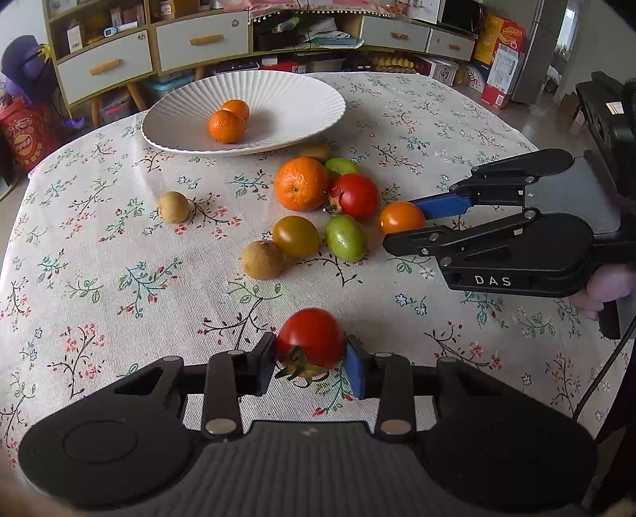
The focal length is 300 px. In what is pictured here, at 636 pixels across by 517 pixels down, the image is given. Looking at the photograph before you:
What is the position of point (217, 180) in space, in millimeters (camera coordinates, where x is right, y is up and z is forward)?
(-82, 82, 248)

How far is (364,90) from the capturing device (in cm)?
40.5

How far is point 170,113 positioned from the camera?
265 millimetres

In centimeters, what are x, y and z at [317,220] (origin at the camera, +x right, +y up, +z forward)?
(0.7, 3.9, 22.5)

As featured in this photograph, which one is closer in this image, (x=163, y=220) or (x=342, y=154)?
(x=163, y=220)

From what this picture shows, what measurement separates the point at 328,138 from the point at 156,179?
0.181 meters

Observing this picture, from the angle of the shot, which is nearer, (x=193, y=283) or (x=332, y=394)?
(x=332, y=394)

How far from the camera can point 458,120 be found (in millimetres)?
375

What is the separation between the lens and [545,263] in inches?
3.95

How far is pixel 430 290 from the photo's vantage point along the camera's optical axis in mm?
195

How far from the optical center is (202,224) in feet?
0.716

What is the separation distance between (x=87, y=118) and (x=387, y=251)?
4.190 ft

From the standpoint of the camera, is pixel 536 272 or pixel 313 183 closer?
pixel 536 272

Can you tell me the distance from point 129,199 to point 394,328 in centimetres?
24.6

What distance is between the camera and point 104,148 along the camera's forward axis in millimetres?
282

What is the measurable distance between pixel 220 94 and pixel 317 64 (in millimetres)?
1121

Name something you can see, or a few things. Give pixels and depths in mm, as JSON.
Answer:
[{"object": "red tomato", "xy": [311, 338], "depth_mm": 133}]

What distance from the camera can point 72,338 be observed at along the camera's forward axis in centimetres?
15.3
